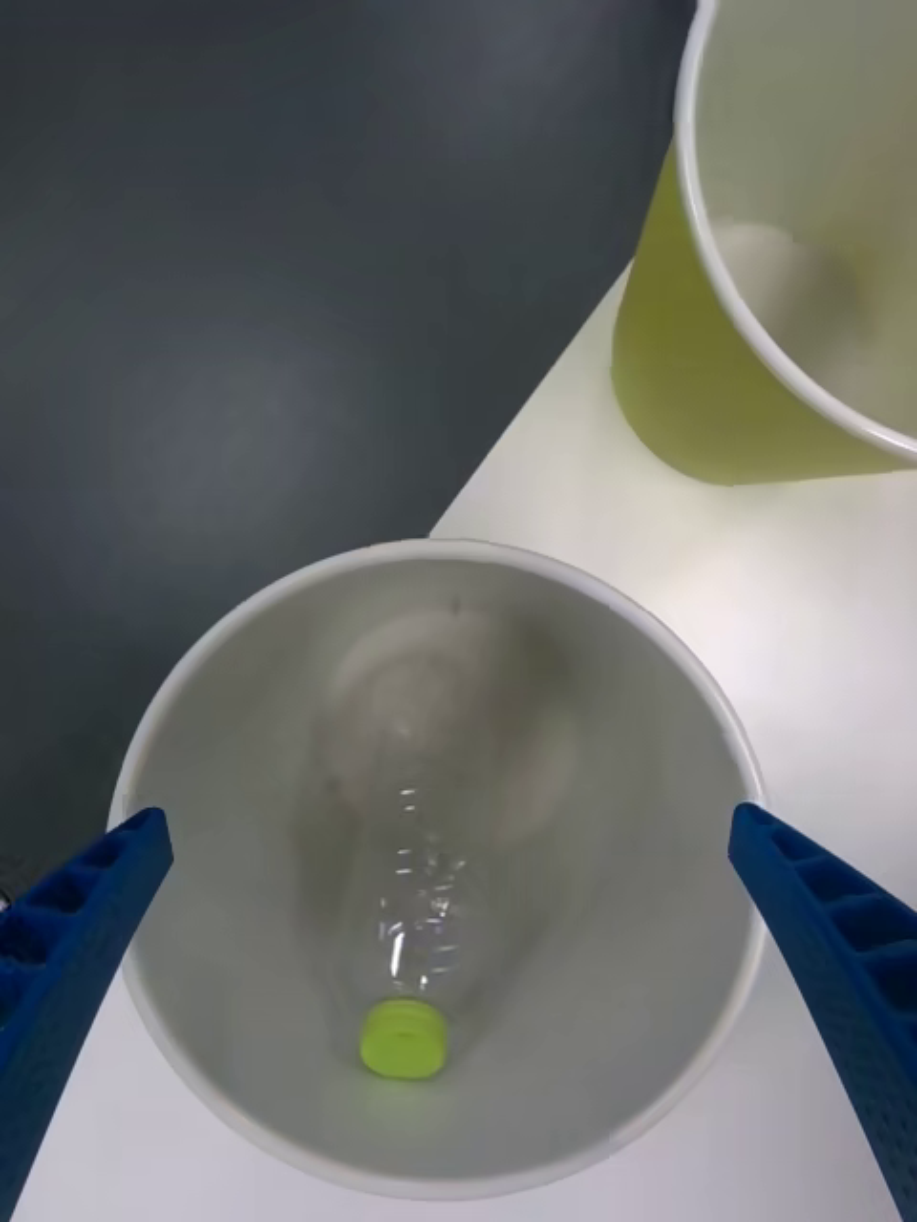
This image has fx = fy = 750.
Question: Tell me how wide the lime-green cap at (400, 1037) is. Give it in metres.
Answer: I'd estimate 0.032 meters.

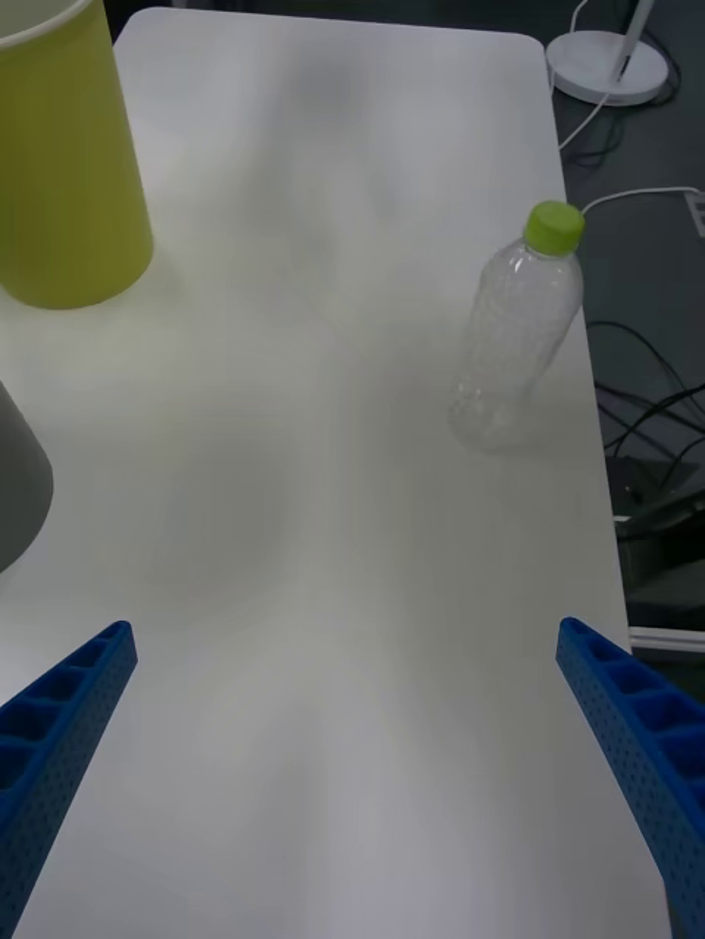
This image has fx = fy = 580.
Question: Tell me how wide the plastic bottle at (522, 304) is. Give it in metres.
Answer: I'd estimate 0.063 meters.

